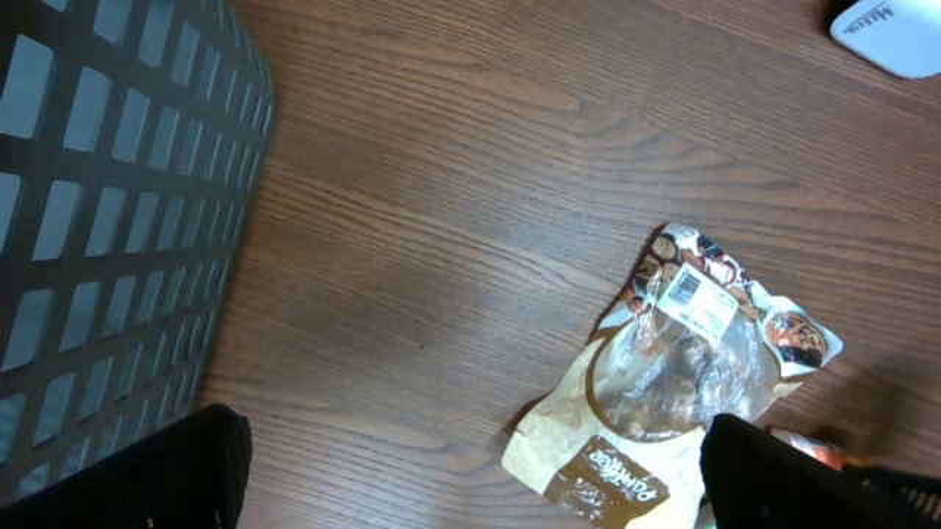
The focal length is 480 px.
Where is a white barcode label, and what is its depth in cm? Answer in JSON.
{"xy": [697, 303], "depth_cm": 34.6}
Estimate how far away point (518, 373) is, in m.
0.375
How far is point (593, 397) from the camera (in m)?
0.359
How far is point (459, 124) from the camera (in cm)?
36.3
